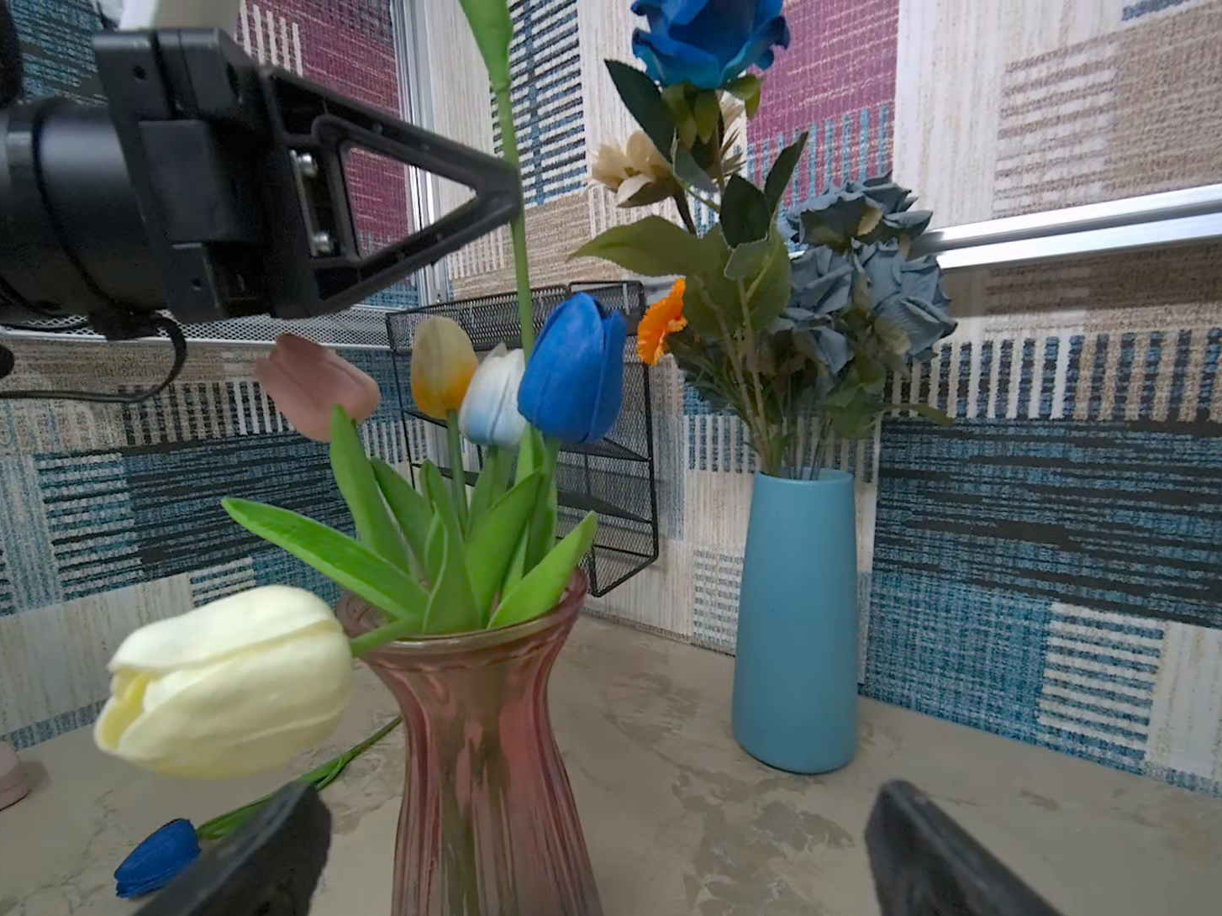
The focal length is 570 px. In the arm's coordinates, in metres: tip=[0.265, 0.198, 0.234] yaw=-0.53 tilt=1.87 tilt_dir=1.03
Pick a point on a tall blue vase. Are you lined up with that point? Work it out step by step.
Tall blue vase: at (793, 620)
Spot straight below the gripper: below the picture
Gap right in the picture ≈ 0.149 m
Gap up in the picture ≈ 0.314 m
Picture right, in the arm's axes = (cos(yaw), sin(yaw)) = (cos(-0.53), sin(-0.53)) = (0.863, -0.506)
Picture up, in the arm's axes = (-sin(yaw), cos(yaw)) = (0.506, 0.863)
Move = gap right × picture right + gap up × picture up = 0.149 × (0.863, -0.506) + 0.314 × (0.506, 0.863) = (0.287, 0.196) m
New position = tip + move = (0.265, 0.198) + (0.287, 0.196) = (0.552, 0.394) m
Distance to move = √(0.287² + 0.196²) = 0.348 m
Lined up (within 0.02 m)? 0.348 ≥ 0.02, so no
